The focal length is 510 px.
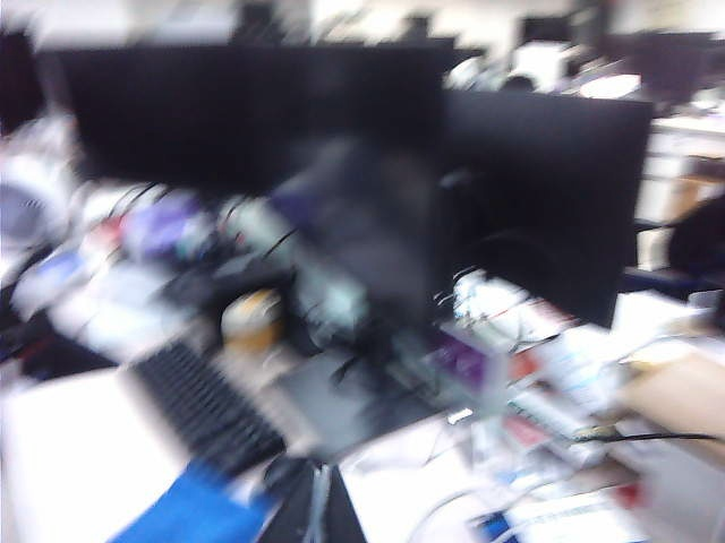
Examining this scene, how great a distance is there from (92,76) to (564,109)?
0.890 m

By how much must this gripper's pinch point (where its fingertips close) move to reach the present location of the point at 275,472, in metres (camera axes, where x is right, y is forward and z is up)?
(-0.118, 0.609, -0.239)

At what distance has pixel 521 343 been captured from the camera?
2.731 feet

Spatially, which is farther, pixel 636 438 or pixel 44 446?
pixel 44 446

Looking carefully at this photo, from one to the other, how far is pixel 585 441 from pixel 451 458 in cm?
19.0

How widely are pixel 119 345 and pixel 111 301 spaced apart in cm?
22.2

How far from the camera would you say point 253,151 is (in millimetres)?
928

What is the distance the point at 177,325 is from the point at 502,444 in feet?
2.349

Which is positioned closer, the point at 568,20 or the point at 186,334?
the point at 186,334

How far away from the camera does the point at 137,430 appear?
0.823m

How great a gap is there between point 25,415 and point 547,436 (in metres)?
0.829

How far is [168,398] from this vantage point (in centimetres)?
85.1

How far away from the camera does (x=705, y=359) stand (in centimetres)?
72.6

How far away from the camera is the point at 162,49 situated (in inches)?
37.08

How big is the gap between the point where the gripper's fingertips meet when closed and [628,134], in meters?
0.646

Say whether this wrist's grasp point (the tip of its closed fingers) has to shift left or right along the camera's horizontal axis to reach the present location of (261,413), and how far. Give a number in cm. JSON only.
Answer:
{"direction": "left", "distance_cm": 16.0}

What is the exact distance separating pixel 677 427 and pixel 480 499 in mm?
264

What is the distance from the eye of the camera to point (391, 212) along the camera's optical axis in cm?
69.7

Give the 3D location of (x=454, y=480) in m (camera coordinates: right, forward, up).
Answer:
(0.122, 0.736, -0.300)

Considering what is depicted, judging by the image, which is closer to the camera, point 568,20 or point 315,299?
point 315,299

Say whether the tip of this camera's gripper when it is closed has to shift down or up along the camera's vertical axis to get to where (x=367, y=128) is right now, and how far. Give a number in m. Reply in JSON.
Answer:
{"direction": "up", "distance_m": 0.227}

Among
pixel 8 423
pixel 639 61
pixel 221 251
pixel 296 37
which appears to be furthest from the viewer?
pixel 639 61

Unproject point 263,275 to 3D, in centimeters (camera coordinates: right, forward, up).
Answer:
(-20.8, 101.2, -1.1)

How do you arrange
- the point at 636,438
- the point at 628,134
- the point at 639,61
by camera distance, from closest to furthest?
the point at 628,134 < the point at 636,438 < the point at 639,61

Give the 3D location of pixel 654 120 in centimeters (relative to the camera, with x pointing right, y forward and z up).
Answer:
(33.0, 59.9, 17.3)

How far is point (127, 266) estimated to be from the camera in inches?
54.58

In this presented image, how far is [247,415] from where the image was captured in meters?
0.804
